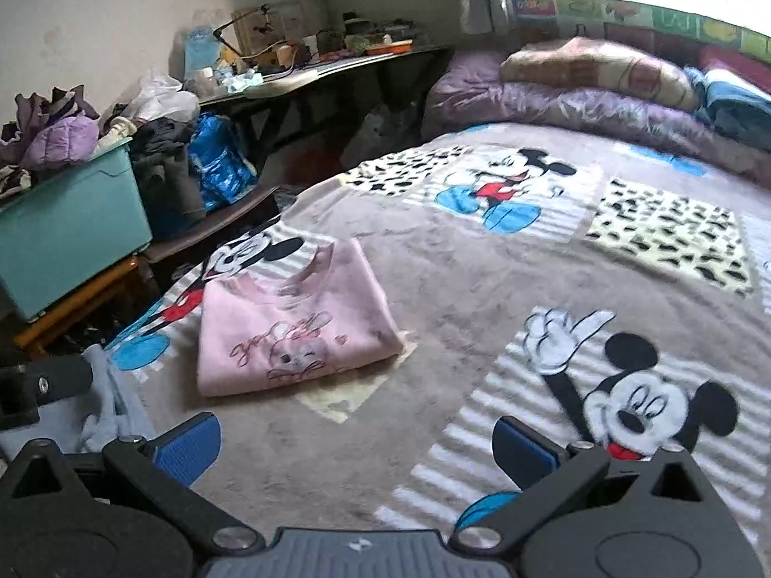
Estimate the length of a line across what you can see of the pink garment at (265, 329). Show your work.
Actual size ≈ 20.7 cm
Opposite edges: (199, 350), (384, 293)
Size in the image = √((384 − 199)² + (350 − 293)²) = 194 px
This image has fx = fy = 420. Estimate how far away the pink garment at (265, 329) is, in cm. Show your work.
Depth = focal length × actual size ÷ size in the image = 420 × 20.7 ÷ 194 = 44.8 cm
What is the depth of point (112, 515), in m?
0.054
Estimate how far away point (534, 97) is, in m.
0.983
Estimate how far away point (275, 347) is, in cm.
40.7
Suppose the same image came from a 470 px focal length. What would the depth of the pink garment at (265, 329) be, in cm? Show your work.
Depth = focal length × actual size ÷ size in the image = 470 × 20.7 ÷ 194 = 50.1 cm
